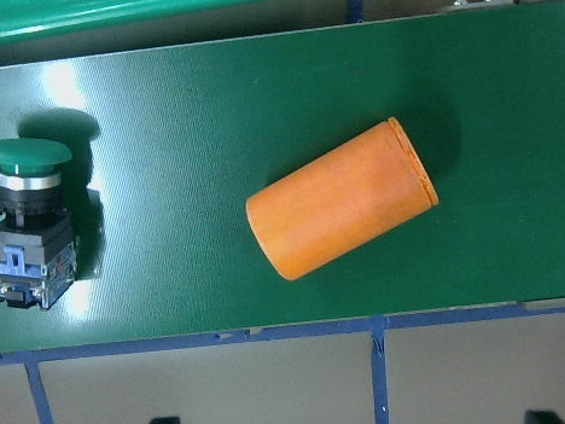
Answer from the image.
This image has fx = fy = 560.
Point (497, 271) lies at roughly 292 mm from the camera.
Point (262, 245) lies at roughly 258 mm from the camera.
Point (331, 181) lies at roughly 252 mm from the camera.
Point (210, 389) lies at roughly 401 mm from the camera.
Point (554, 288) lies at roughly 292 mm from the camera.
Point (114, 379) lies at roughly 402 mm from the camera.
